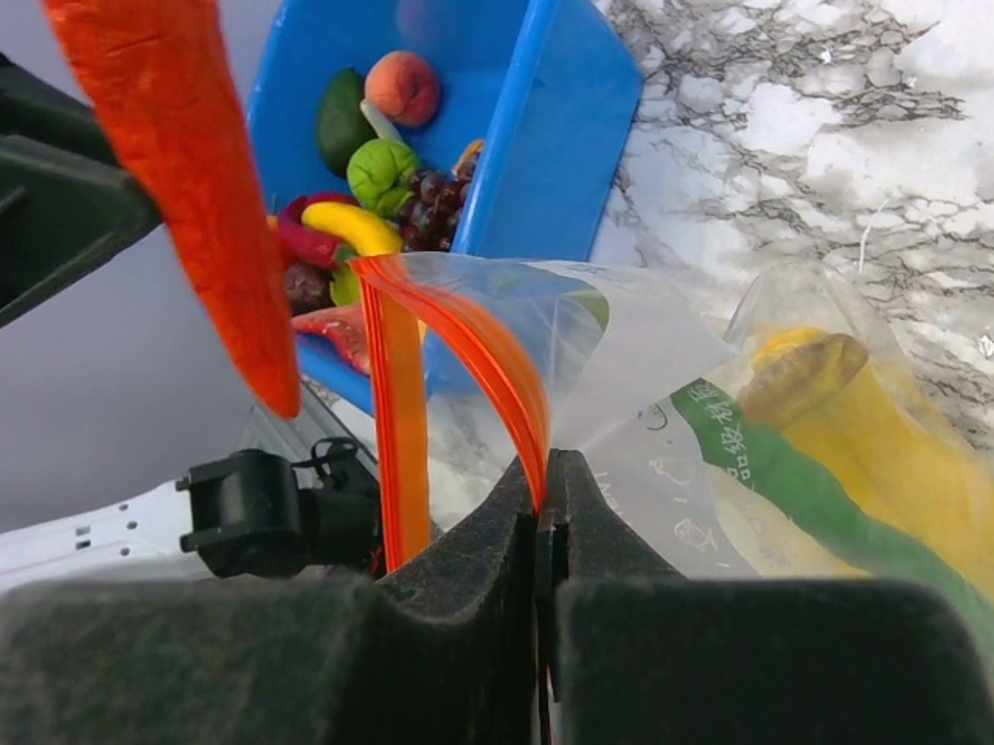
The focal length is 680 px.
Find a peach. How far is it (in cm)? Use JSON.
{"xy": [399, 81], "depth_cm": 58.7}
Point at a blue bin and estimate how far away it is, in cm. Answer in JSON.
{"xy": [533, 62], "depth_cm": 35.8}
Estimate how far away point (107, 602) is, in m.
0.033
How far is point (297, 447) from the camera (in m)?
0.706
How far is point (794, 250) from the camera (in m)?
0.374
